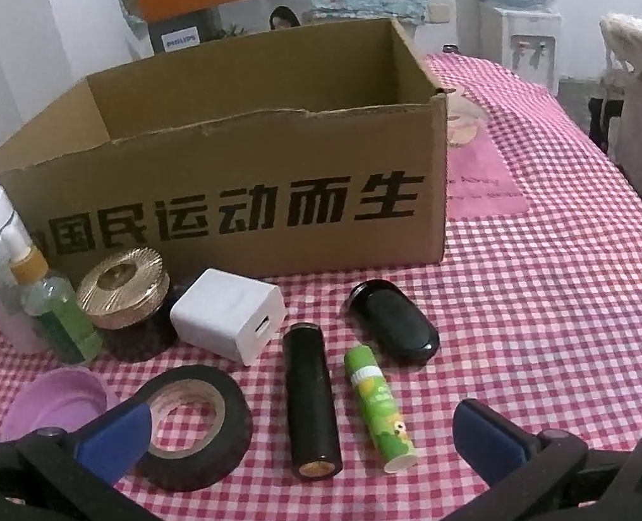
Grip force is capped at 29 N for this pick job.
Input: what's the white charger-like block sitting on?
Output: the red and white checked cloth
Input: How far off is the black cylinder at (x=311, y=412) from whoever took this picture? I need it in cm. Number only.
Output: 19.9
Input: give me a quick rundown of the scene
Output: A table with a red and white checked cloth holds a row of small items, including a roll of black tape, a white plug-like block, a green tube and a few bottles or jars. A big open cardboard box with Chinese characters stands behind them. Gripper jaws with blue pads show at the bottom corners, and a white water dispenser is in the background.
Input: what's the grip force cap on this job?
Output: 29 N
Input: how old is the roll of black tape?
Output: can't tell from a photo
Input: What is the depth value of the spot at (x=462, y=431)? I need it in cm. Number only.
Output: 12.5
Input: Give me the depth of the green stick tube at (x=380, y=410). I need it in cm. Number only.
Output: 19.9
